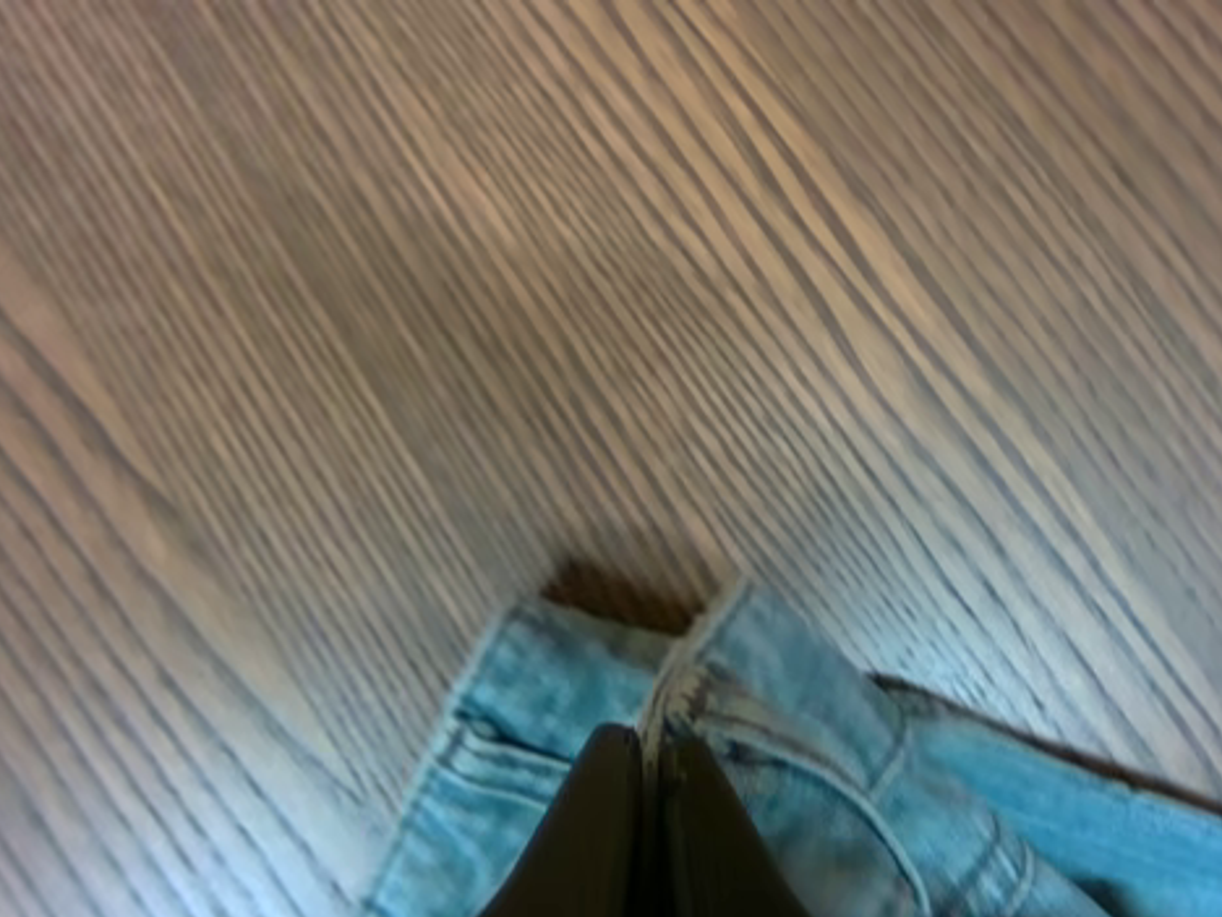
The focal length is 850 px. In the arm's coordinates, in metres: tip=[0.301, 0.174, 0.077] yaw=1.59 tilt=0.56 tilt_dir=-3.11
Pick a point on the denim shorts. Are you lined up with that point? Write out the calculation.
Denim shorts: at (941, 832)
Where the gripper would land: (653, 675)
Gap right in the picture ≈ 0.059 m
Gap up in the picture ≈ -0.031 m
Picture right, in the arm's axes = (cos(yaw), sin(yaw)) = (cos(1.59), sin(1.59)) = (-0.019, 1.000)
Picture up, in the arm's axes = (-sin(yaw), cos(yaw)) = (-1.000, -0.019)
Move = gap right × picture right + gap up × picture up = 0.059 × (-0.019, 1.000) + (-0.031) × (-1.000, -0.019) = (0.030, 0.060) m
Goal = tip + move = (0.301, 0.174) + (0.030, 0.060) = (0.331, 0.234) m
Length of the move = √(0.030² + 0.060²) = 0.067 m
Lined up (within 0.02 m)? 0.067 ≥ 0.02, so no
